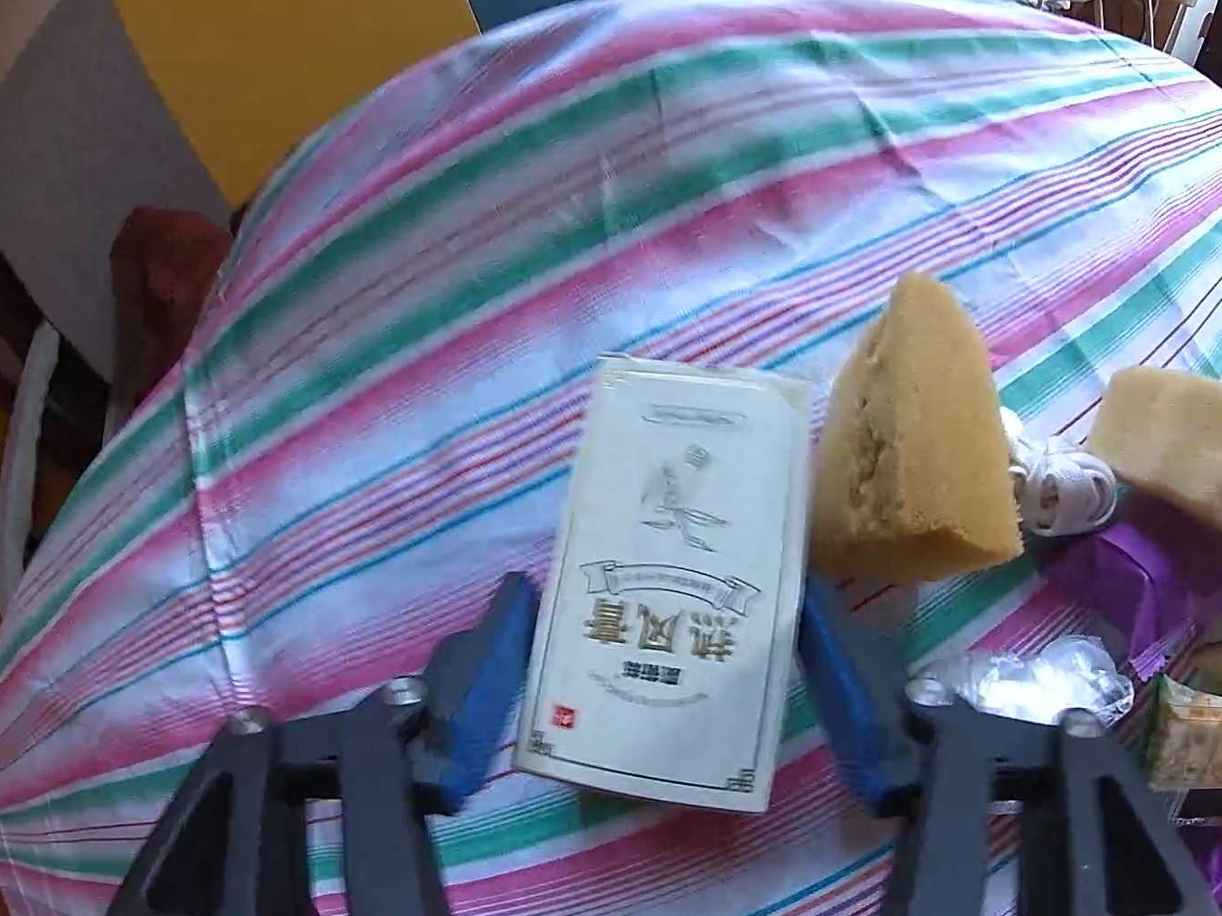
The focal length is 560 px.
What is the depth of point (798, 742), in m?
0.13
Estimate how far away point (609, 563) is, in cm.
11.4
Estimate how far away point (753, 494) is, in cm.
11.8
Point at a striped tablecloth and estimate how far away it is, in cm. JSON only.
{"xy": [677, 184], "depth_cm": 20.0}
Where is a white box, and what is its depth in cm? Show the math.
Position in the image: (677, 582)
Edges: (552, 560), (801, 601)
Size in pixels = sqrt((801 - 552)^2 + (601 - 560)^2) = 252 px
Physical size ≈ 5.3 cm
Distance = focal length * physical size / size in pixels = 560 * 5.3 / 252 = 11.8 cm
